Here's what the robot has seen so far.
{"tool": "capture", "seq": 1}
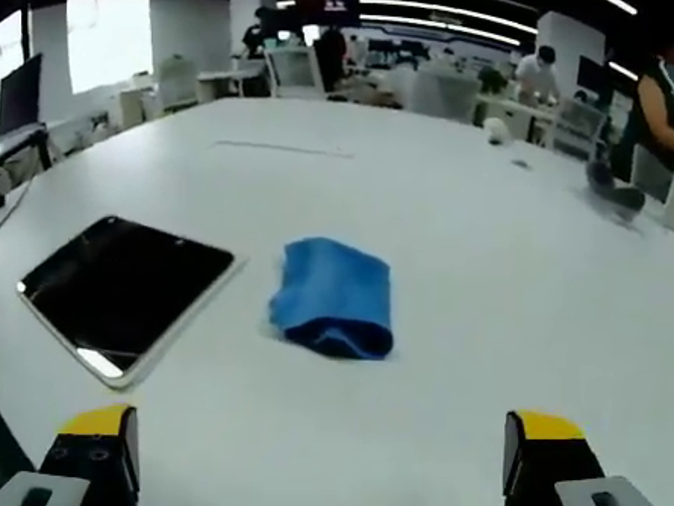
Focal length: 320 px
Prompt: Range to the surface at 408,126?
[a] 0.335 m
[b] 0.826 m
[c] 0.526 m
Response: [b] 0.826 m

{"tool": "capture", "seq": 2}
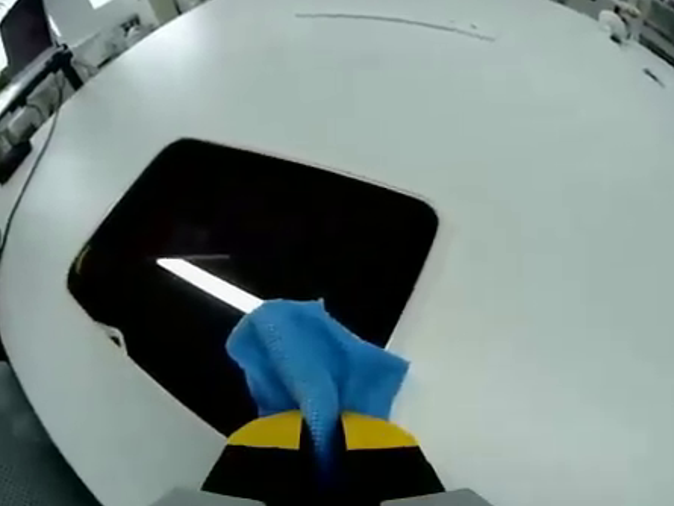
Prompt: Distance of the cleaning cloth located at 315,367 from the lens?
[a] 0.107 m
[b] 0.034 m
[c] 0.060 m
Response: [a] 0.107 m

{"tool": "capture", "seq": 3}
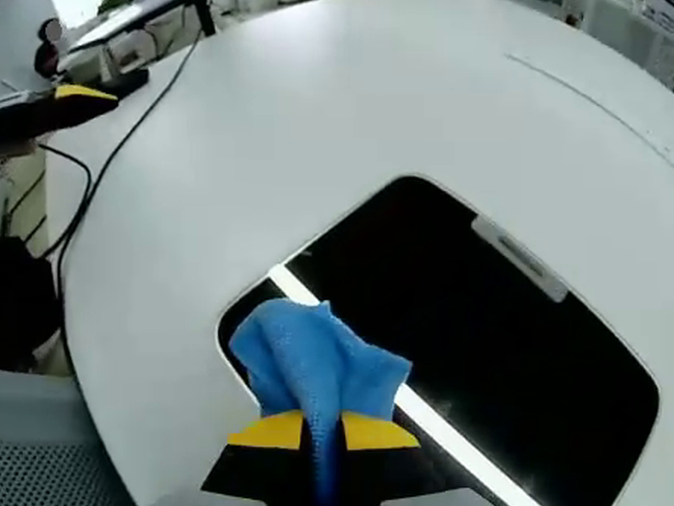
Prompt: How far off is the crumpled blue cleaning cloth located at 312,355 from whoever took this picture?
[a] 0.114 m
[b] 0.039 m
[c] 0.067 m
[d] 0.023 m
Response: [a] 0.114 m

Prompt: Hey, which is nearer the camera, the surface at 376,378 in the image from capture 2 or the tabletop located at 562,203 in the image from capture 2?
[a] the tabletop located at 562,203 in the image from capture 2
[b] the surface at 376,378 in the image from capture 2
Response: [b] the surface at 376,378 in the image from capture 2

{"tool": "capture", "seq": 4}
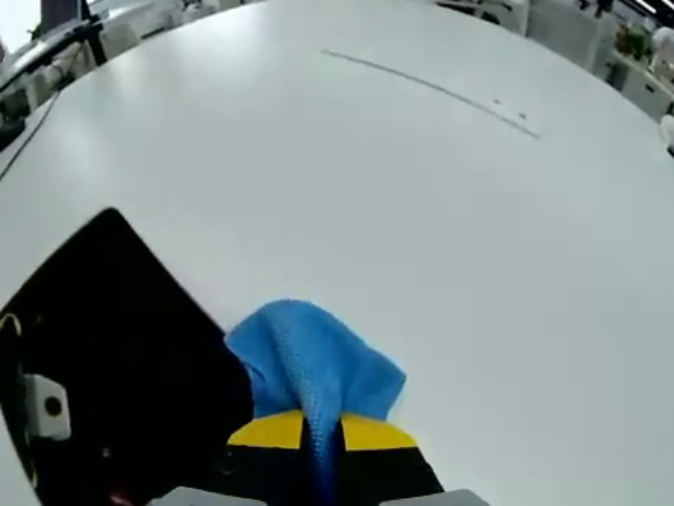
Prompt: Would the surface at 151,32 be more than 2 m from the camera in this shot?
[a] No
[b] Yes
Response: [b] Yes

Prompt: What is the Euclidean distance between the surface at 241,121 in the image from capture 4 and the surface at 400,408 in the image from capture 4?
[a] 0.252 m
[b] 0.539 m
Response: [a] 0.252 m

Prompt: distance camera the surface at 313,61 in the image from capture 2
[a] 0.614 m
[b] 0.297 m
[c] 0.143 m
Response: [b] 0.297 m

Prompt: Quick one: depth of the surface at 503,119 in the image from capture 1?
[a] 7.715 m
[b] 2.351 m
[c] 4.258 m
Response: [b] 2.351 m

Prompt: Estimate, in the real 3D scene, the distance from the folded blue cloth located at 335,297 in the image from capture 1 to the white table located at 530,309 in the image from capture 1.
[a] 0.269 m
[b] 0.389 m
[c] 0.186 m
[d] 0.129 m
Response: [c] 0.186 m

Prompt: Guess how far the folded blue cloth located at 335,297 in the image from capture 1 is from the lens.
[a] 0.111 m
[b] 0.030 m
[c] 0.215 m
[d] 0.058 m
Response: [c] 0.215 m

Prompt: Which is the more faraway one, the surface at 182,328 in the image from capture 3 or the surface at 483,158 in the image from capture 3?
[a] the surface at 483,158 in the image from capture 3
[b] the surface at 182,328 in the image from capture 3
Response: [a] the surface at 483,158 in the image from capture 3

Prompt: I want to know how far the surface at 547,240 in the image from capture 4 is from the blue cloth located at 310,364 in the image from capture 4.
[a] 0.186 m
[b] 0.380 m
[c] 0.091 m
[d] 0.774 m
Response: [a] 0.186 m

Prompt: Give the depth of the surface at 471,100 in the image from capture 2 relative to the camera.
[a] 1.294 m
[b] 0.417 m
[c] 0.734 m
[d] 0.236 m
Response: [d] 0.236 m

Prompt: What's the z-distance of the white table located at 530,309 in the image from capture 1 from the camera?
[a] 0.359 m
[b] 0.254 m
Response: [b] 0.254 m

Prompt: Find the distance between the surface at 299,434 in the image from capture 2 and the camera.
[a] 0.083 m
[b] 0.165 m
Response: [a] 0.083 m

